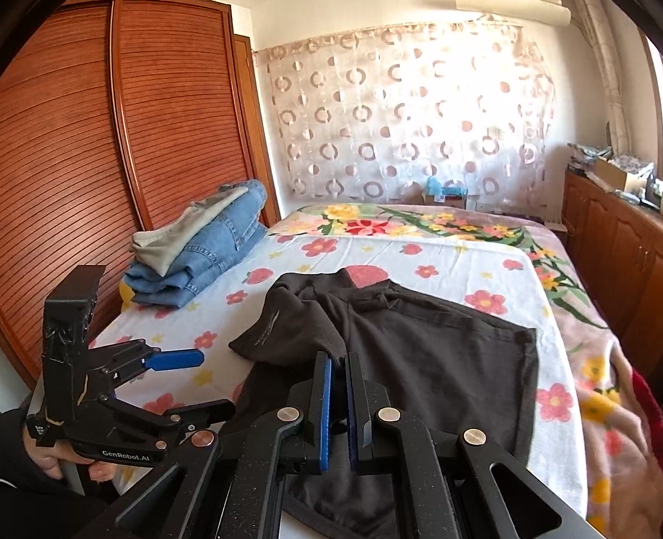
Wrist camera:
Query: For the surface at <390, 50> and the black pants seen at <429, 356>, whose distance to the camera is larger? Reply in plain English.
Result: It would be the surface at <390, 50>.
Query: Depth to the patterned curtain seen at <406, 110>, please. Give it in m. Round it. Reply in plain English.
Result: 1.8 m from the camera.
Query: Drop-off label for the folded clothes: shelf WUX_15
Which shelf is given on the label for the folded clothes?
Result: The label gives shelf WUX_15.
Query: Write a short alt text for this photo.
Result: A robot gripper reaches toward a dark garment spread on a floral bed, with folded clothes nearby and a bright curtained window behind.
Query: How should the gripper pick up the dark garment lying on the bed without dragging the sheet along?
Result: Pinch a raised fold of the fabric gently and lift it straight up, so the jaws don't catch the sheet underneath.
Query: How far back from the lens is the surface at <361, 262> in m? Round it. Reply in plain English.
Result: Roughly 0.4 m.
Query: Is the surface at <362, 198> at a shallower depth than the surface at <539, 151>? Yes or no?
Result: no
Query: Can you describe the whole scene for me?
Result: This is a bedroom with a bed covered in floral fabric, where a dark garment is laid out and a small stack of folded clothes sits to the left. Reddish-brown slatted doors stand on the left, a wooden cabinet with items on top is on the right, and light comes through a curtain with a ring pattern at the back. Black gripper parts with blue on their fingers fill the foreground, and a person's hand is visible at the lower left.
